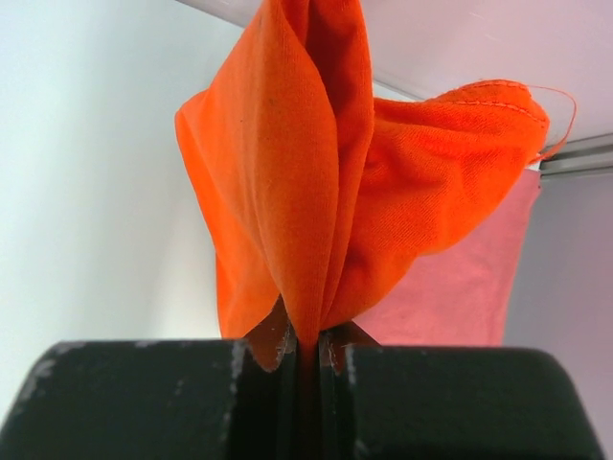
- the surface at (402, 91) camera range (centimeters): 35.6
- nearest to cam (the surface at (564, 248)|the surface at (40, 319)): surface at (40, 319)
- the surface at (47, 80) camera range (centimeters): 28.4
- the surface at (536, 314) depth from viewpoint (centimeters): 38.1
- farther object (the surface at (25, 157) | the surface at (552, 286)): surface at (552, 286)
- 3D dist the surface at (402, 91) to the surface at (47, 80) (centimeters): 31.8
